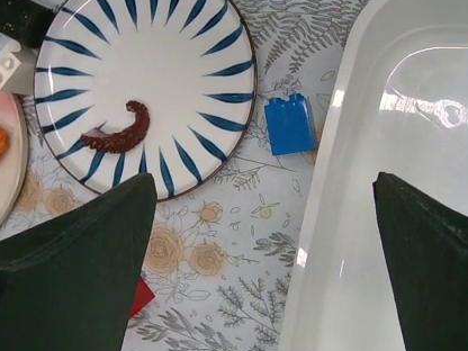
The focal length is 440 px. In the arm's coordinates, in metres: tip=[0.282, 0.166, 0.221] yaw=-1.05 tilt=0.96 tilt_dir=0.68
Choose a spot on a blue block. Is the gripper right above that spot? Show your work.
Blue block: at (288, 118)
Spot straight below the gripper: (311, 172)
Offset right in the picture ≈ -0.022 m
Offset up in the picture ≈ 0.038 m
Picture right, in the arm's axes = (cos(yaw), sin(yaw)) = (cos(-1.05), sin(-1.05)) = (0.498, -0.867)
Picture up, in the arm's axes = (-sin(yaw), cos(yaw)) = (0.867, 0.498)
Move = offset right × picture right + offset up × picture up = -0.022 × (0.498, -0.867) + 0.038 × (0.867, 0.498) = (0.022, 0.038) m
Goal = tip + move = (0.282, 0.166) + (0.022, 0.038) = (0.304, 0.204) m
Length of the move = √(0.022² + 0.038²) = 0.044 m
Lined up (within 0.02 m)? 0.044 ≥ 0.02, so no
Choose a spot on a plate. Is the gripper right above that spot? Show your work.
Plate: at (151, 34)
Spot straight below the gripper: (311, 172)
Offset right in the picture ≈ -0.145 m
Offset up in the picture ≈ 0.114 m
Picture right, in the arm's axes = (cos(yaw), sin(yaw)) = (cos(-1.05), sin(-1.05)) = (0.498, -0.867)
Picture up, in the arm's axes = (-sin(yaw), cos(yaw)) = (0.867, 0.498)
Move = offset right × picture right + offset up × picture up = -0.145 × (0.498, -0.867) + 0.114 × (0.867, 0.498) = (0.027, 0.182) m
Goal = tip + move = (0.282, 0.166) + (0.027, 0.182) = (0.309, 0.348) m
Length of the move = √(0.027² + 0.182²) = 0.184 m
Lined up (within 0.02 m)? 0.184 ≥ 0.02, so no
